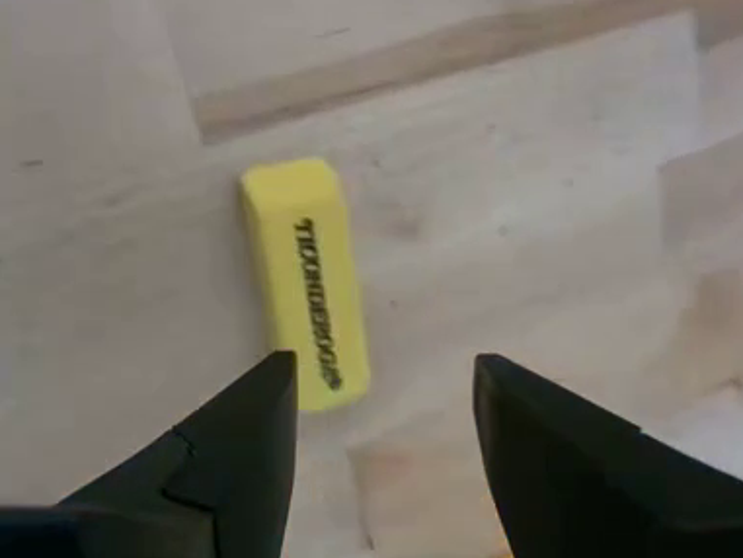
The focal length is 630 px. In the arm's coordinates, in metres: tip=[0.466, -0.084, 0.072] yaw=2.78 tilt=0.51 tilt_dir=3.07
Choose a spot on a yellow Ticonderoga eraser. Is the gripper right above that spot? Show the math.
Yellow Ticonderoga eraser: at (295, 203)
Where the gripper would land: (273, 310)
Offset right in the image ≈ 0.005 m
Offset up in the image ≈ 0.026 m
Image right, in the arm's axes = (cos(yaw), sin(yaw)) = (cos(2.78), sin(2.78)) = (-0.935, 0.354)
Image up, in the arm's axes = (-sin(yaw), cos(yaw)) = (-0.354, -0.935)
Move = offset right × image right + offset up × image up = 0.005 × (-0.935, 0.354) + 0.026 × (-0.354, -0.935) = (-0.014, -0.023) m
Target = tip + move = (0.466, -0.084) + (-0.014, -0.023) = (0.452, -0.107) m
Distance to move = √((-0.014)² + (-0.023)²) = 0.027 m
Lined up (within 0.02 m)? 0.027 ≥ 0.02, so no
